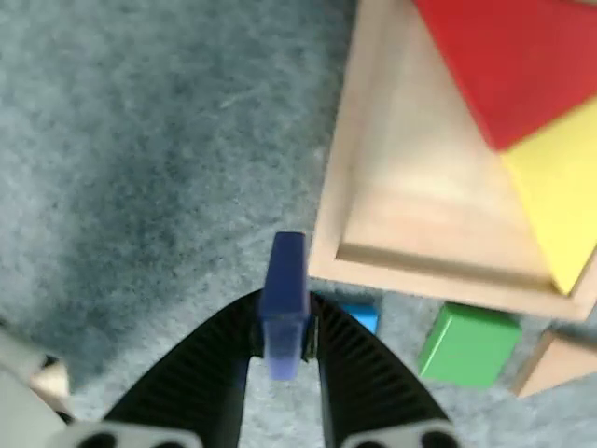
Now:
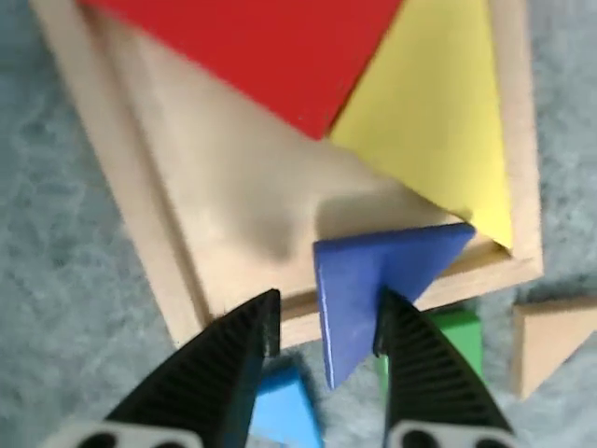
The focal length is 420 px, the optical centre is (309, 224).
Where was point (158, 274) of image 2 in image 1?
[329, 200]
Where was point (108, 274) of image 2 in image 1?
[285, 182]
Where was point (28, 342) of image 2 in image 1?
[200, 205]
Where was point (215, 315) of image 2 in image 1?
[343, 245]
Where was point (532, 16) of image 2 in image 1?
out of view
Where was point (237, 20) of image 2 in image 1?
[492, 50]
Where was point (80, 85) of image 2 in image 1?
[358, 43]
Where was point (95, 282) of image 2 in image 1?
[273, 184]
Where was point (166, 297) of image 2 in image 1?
[325, 218]
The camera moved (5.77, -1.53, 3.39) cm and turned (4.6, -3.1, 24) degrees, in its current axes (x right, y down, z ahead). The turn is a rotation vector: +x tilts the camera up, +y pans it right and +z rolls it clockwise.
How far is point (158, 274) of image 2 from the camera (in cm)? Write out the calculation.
Same point in image 1: (329, 200)
Lens distortion: small
Without the rotation = (329, 200) rotated by (-4.6, 3.1, -24) degrees = (347, 222)
Parallax in x = 347 - 158 = 189 px
Pixels from centre = 347 - 309 = 38 px
Depth = (focal length × move right - pixels from centre × move ahead) / parallax = (420 × 5.77 - 38 × 3.39) / 189 = (2423.4 - 128.82) / 189 = 2294.58 / 189 = 12.1 cm
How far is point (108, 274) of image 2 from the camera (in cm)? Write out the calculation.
Same point in image 1: (285, 182)
Lens distortion: small
Without the rotation = (285, 182) rotated by (-4.6, 3.1, -24) degrees = (299, 224)
Parallax in x = 299 - 108 = 191 px
Pixels from centre = 299 - 309 = -10 px
Depth = (focal length × move right - pixels from centre × move ahead) / parallax = (420 × 5.77 - (-10) × 3.39) / 191 = (2423.4 - (-33.9)) / 191 = 2457.3 / 191 = 12.9 cm
